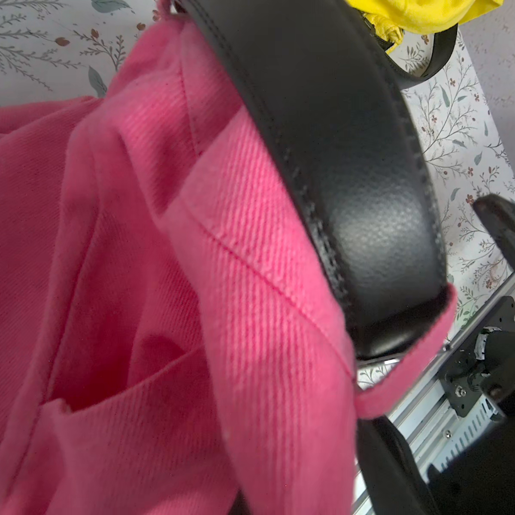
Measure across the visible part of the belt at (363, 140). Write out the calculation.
Physical size ~ 3.3 cm
Endpoints: (283, 181), (411, 117)
Apparent size = sqrt((411 - 283)**2 + (181 - 117)**2) = 143 px
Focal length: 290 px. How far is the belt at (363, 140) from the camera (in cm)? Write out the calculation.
Distance = focal length * physical size / apparent size = 290 * 3.3 / 143 = 6.7 cm
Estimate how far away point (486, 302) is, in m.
0.444
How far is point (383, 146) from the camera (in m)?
0.063
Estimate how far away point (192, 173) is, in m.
0.065
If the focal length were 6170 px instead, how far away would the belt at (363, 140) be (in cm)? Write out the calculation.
Distance = focal length * physical size / apparent size = 6170 * 3.3 / 143 = 142.4 cm
